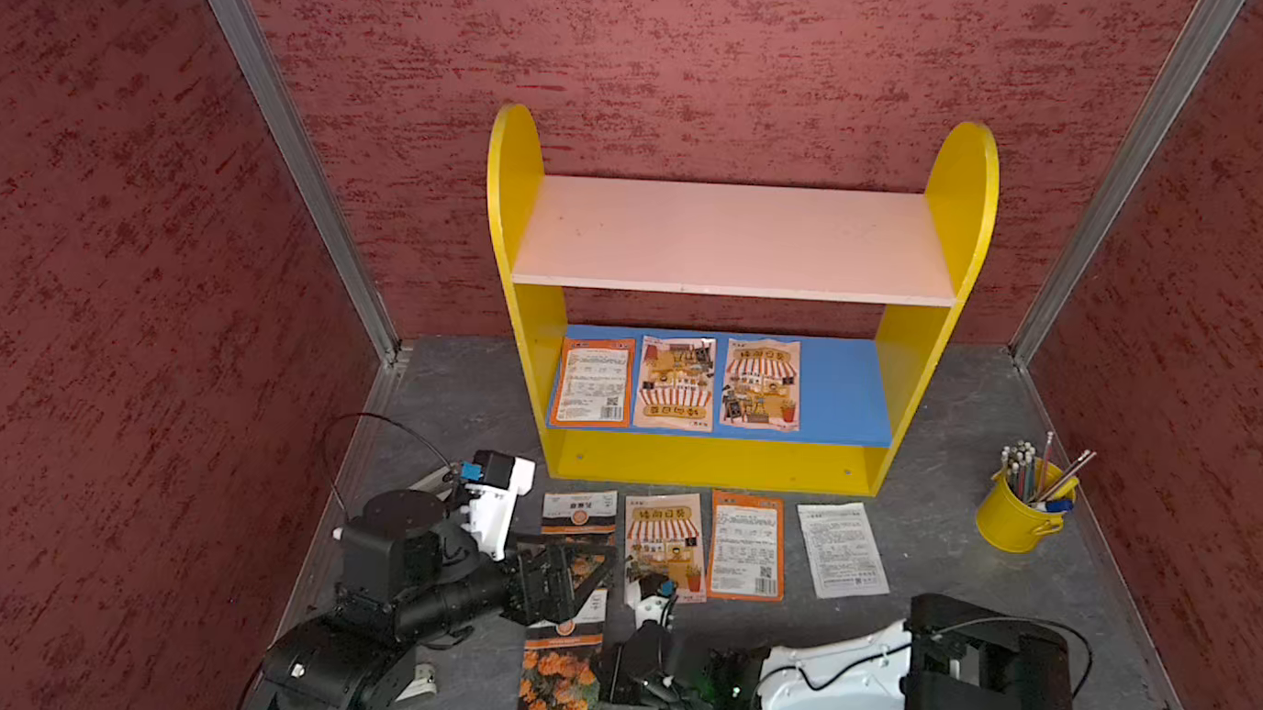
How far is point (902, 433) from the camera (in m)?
0.903
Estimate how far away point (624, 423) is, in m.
0.939
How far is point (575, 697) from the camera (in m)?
0.819
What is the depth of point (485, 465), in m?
0.576
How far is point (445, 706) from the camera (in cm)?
83.4
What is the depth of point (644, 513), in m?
1.008
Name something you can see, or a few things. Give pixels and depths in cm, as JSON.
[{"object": "yellow pen holder cup", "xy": [1014, 526], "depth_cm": 91.1}]
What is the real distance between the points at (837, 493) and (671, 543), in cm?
27.8
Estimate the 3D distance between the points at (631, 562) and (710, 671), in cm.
31.3
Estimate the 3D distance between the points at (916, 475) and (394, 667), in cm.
83.4
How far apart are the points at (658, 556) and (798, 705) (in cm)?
41.1
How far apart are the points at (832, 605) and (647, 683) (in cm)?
36.8
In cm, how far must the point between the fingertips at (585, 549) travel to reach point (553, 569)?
8.4
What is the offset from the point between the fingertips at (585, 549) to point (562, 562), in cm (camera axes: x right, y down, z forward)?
-0.5, -1.1, -10.0
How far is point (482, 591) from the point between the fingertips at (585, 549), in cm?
12.6
